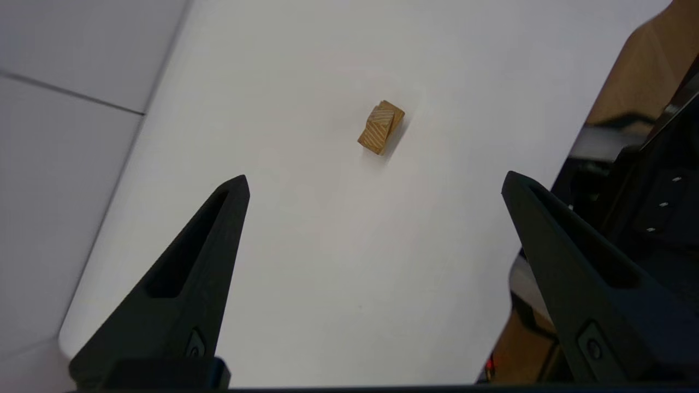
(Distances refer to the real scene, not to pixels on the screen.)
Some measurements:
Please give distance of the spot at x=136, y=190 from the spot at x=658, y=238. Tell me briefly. It comes to 710 millimeters.
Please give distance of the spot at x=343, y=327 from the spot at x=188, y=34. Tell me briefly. It comes to 490 millimeters.
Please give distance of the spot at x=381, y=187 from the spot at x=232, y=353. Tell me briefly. It comes to 328 millimeters.
